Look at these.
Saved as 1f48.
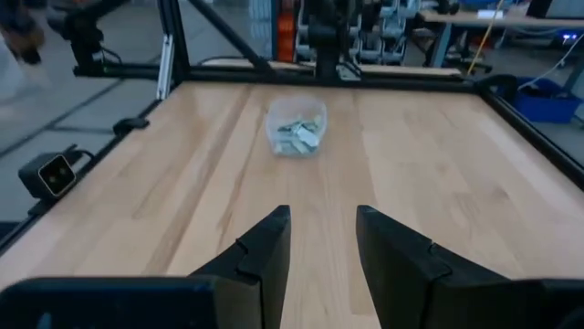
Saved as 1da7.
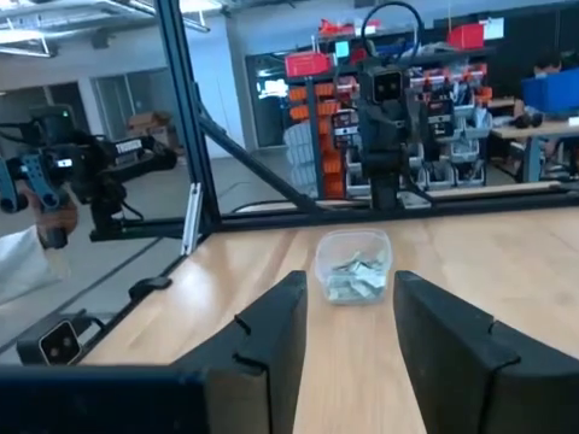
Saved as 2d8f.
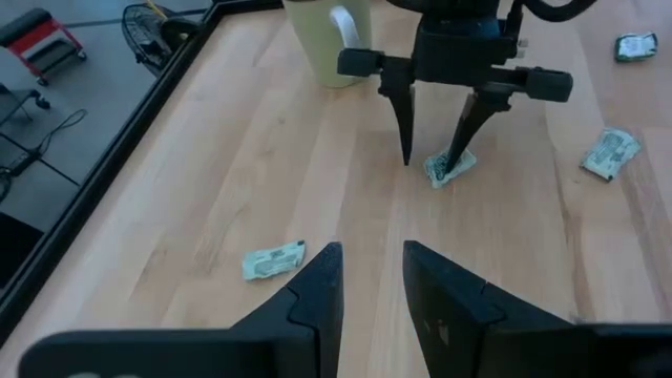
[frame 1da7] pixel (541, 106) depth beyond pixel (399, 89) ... 151.9 centimeters
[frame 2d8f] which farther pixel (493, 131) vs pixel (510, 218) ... Pixel (493, 131)
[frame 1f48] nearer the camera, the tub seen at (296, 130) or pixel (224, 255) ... Pixel (224, 255)
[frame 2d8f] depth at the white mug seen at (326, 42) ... 36.9 centimeters
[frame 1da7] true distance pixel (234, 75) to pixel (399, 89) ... 501.3 centimeters
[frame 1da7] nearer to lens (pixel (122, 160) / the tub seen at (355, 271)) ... The tub seen at (355, 271)
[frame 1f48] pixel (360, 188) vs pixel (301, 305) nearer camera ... Pixel (301, 305)
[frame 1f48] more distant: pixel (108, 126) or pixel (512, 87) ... Pixel (108, 126)
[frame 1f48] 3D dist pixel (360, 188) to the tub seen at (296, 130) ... 14.5 centimeters
